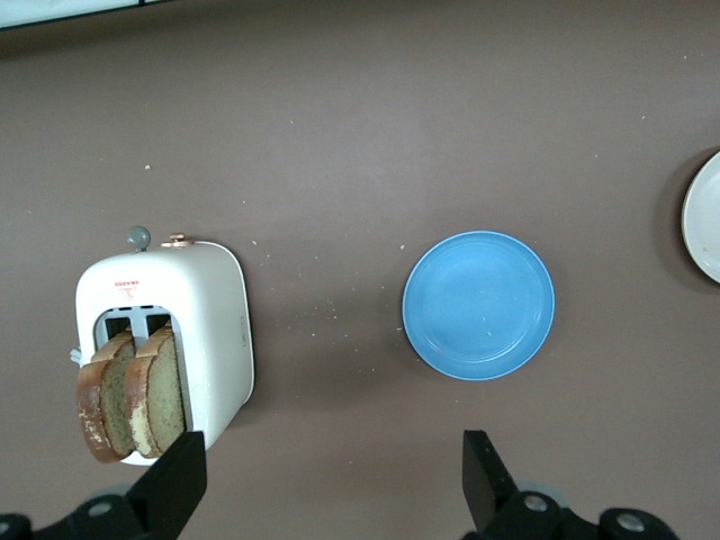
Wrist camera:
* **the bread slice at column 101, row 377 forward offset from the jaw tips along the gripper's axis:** 8.4 inches
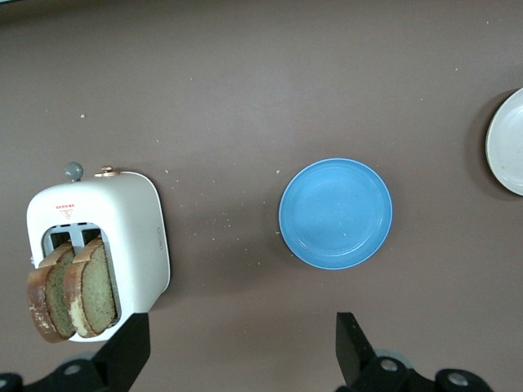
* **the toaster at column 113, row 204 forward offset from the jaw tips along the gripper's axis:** 9.8 inches
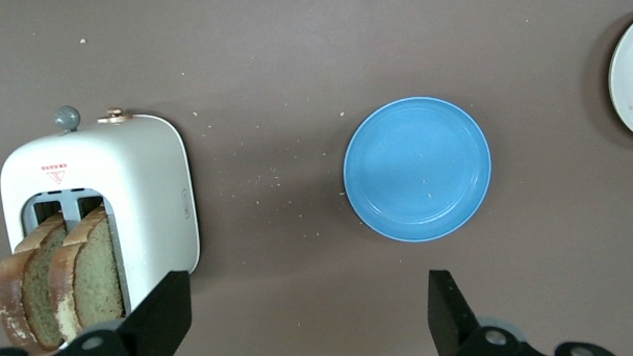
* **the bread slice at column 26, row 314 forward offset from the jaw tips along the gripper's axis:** 6.2 inches
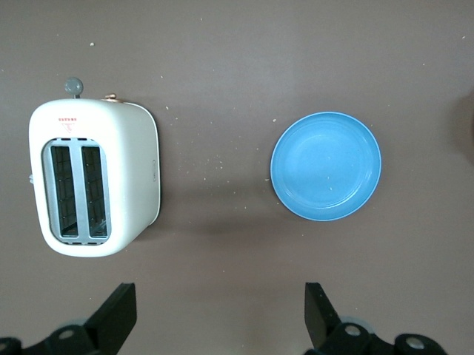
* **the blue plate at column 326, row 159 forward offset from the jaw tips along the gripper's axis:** 14.7 inches
